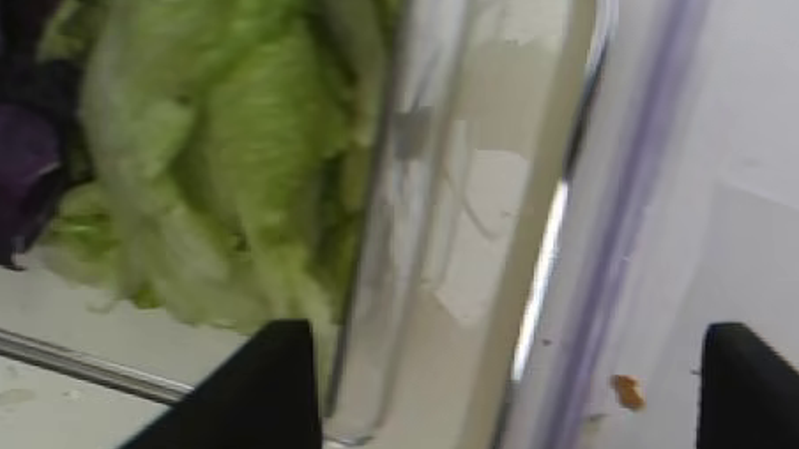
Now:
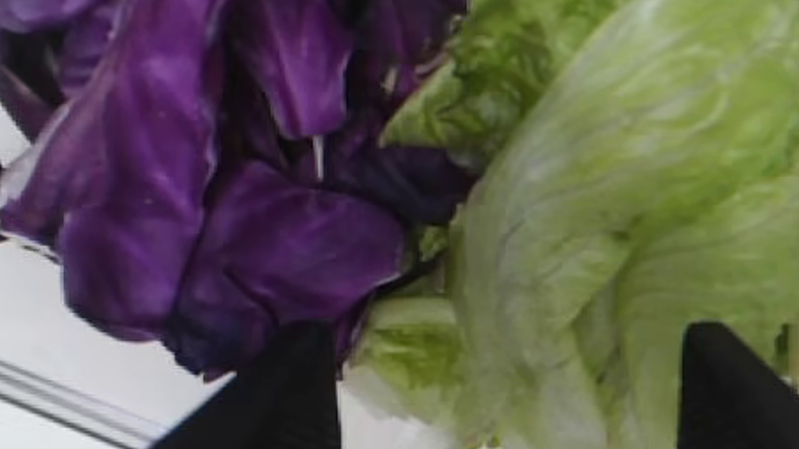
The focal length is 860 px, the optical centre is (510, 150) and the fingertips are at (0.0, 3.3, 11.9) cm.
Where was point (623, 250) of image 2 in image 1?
[187, 110]
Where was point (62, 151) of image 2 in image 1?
out of view
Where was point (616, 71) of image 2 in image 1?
out of view
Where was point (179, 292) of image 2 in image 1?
out of view
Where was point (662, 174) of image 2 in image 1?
[185, 43]
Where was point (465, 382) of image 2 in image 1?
[120, 243]
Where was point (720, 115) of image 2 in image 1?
out of view
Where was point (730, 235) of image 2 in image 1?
[254, 87]
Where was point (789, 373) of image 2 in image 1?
[342, 199]
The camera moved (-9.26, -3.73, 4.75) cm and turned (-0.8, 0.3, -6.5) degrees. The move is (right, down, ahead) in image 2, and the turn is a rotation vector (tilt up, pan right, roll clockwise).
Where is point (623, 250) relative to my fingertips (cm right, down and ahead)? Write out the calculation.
In image 1: (187, 110)
Lens distortion: small
Without the rotation = (187, 110) rotated by (0.8, -0.3, 6.5) degrees = (189, 61)
Shift in x = 189 − 623 = -434 px
Pixels from centre = 189 − 510 = -321 px
Depth = (focal length × move right − pixels from centre × move ahead) / shift = (860 × (-9.26) − (-321) × 4.75) / (-434) = (-7963.6 − (-1524.75)) / (-434) = -6438.85 / (-434) = 14.8 cm
Right of the camera = (x − centre x) × depth / focal length = (623 − 510) × 14.8 / 860 = 1.9 cm
Down from the camera = (y − centre y) × depth / focal length = (250 − 150) × 14.8 / 860 = 1.7 cm
From the fingertips = (right, down, depth) − fingertips = (1.9, 1.7, 14.8) − (0.0, 3.3, 11.9) = (1.9, -1.6, 2.9) cm
Is that point where the fingertips would close? no
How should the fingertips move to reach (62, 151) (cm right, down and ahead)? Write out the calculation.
In image 1: out of view, so can't triangulate
Estimated depth ≈ 16.8 cm
Right of the camera ≈ -8.6 cm
Down from the camera ≈ 0.0 cm
From the fingertips = (right, down, depth) − fingertips = (-8.6, 0.0, 16.8) − (0.0, 3.3, 11.9) = (-8.6, -3.3, 4.9) cm
Is that point where the fingertips would close? no
